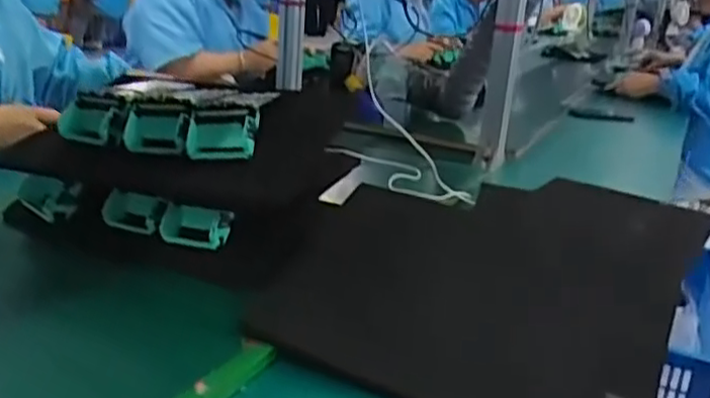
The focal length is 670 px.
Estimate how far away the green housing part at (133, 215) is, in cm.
73.0
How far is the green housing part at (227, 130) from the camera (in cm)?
69.9
